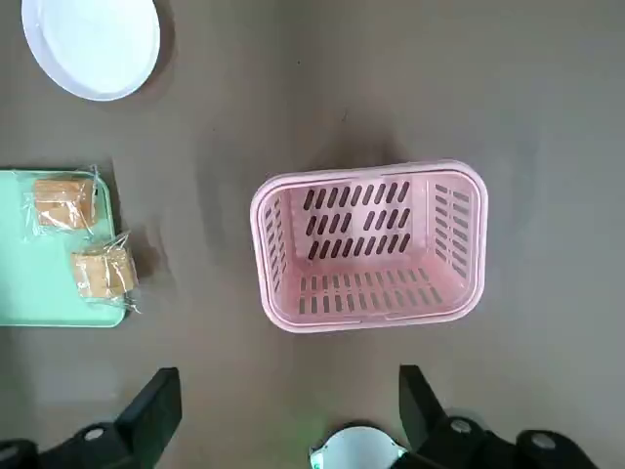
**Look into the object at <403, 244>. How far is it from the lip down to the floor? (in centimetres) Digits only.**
16

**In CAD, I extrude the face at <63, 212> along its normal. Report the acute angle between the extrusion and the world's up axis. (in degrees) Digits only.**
3

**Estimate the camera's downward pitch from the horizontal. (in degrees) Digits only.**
74

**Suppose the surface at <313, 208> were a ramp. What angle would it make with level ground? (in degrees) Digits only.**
1

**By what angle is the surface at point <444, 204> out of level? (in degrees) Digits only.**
85

